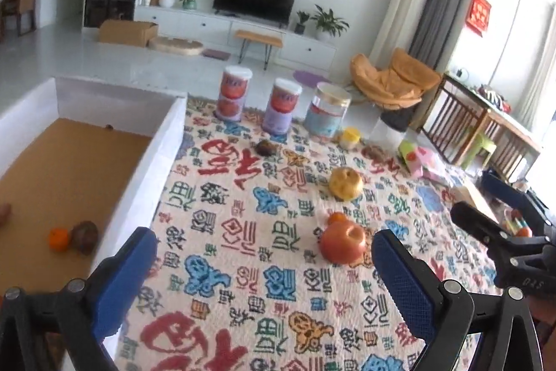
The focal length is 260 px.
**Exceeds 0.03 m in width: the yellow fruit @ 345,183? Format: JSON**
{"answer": true}

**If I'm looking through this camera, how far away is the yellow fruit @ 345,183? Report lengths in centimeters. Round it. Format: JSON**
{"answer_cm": 46}

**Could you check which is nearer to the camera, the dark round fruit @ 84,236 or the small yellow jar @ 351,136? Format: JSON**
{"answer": "dark round fruit"}

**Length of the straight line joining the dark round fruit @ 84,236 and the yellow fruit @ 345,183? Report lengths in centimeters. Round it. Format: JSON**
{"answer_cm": 42}

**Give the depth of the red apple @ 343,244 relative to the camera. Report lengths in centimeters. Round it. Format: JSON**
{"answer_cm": 34}

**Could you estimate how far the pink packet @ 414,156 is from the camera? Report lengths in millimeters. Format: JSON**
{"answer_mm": 619}

